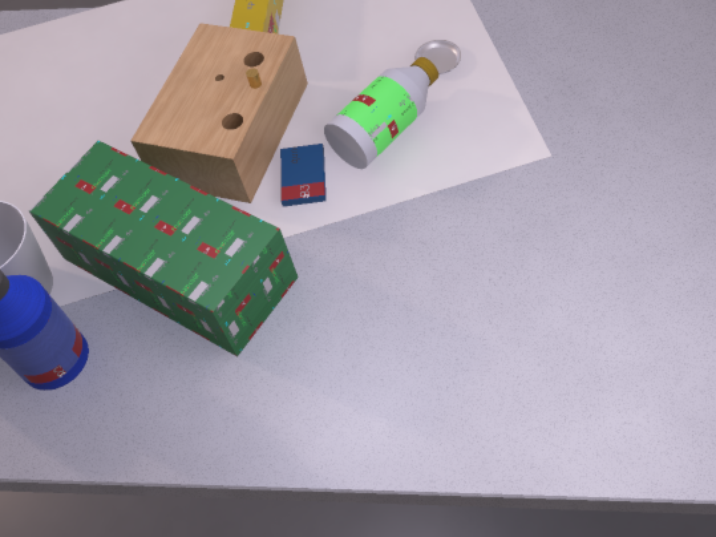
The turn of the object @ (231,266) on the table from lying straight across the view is 34°.
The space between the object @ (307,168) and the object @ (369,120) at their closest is 0.01 metres.
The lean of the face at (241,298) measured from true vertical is 0°.
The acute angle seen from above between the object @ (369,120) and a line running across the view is 48°.
